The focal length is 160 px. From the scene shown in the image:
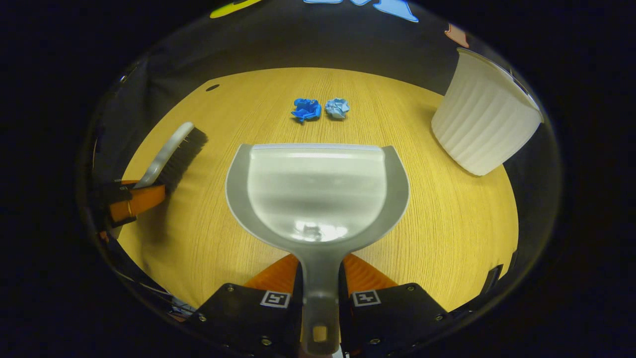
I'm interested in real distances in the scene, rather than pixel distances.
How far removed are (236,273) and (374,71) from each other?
0.72 m

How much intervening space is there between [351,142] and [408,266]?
0.22 metres

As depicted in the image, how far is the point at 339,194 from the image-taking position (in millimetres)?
179

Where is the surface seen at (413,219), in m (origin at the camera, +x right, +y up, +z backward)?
(0.126, -0.056, -0.182)

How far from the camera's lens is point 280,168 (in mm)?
191

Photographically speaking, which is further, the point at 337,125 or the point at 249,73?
the point at 249,73

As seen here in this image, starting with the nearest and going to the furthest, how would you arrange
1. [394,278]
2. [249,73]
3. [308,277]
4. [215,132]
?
1. [308,277]
2. [394,278]
3. [215,132]
4. [249,73]

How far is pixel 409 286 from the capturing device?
0.217 ft

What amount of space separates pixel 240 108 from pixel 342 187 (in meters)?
0.30

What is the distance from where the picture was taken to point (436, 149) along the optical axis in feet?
0.82

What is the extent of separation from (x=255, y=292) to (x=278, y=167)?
15.7cm

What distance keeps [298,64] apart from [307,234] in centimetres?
61.6

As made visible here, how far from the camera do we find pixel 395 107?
311 mm

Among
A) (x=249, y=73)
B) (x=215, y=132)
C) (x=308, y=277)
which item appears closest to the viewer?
(x=308, y=277)

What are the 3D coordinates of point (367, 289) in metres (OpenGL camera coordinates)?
(0.031, -0.078, -0.077)

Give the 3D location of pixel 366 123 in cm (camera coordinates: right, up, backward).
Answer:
(9.0, 12.8, -27.1)

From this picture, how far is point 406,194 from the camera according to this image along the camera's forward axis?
0.483 feet

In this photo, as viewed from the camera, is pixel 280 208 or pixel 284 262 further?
pixel 280 208

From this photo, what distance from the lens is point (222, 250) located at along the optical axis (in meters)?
0.15

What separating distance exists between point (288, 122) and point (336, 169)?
5.87 inches

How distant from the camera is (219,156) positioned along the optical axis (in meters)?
0.22

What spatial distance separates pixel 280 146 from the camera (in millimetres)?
197
